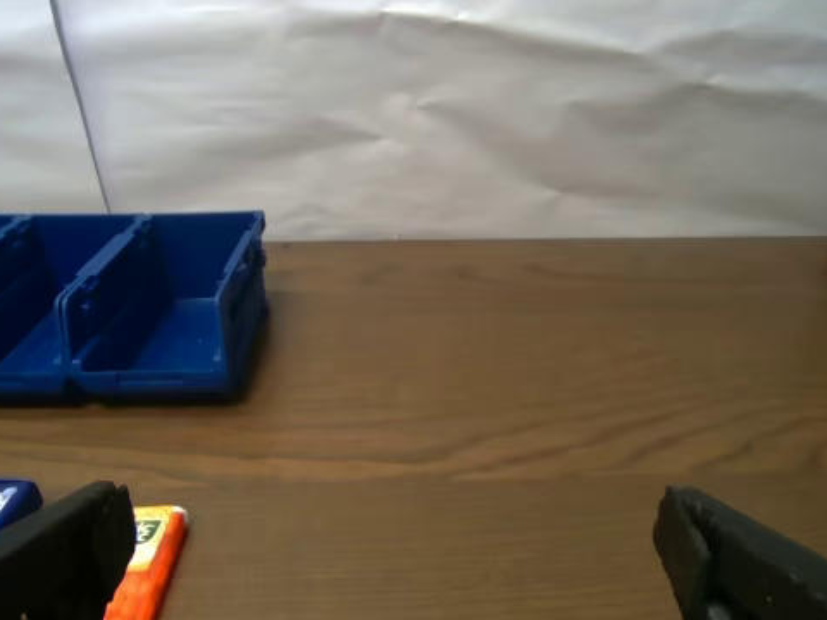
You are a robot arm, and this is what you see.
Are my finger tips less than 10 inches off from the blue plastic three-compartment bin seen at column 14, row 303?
no

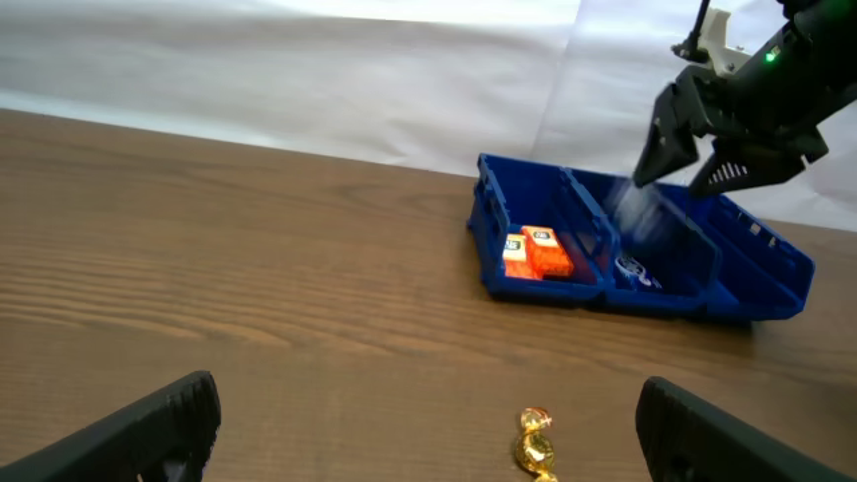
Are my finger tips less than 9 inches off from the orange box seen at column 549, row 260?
no

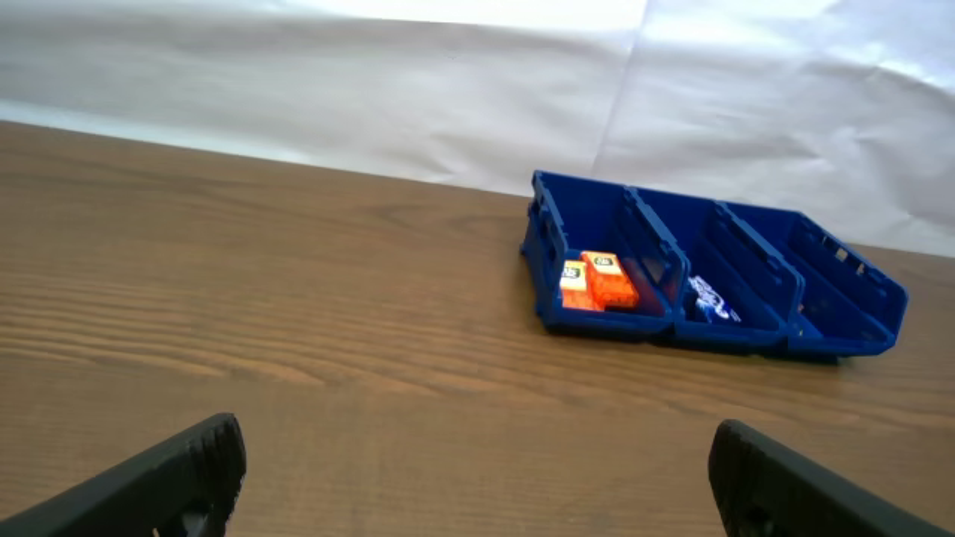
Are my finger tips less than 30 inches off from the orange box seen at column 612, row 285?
yes

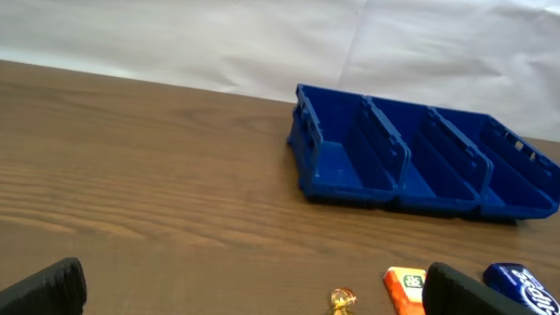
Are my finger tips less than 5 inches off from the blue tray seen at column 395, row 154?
no

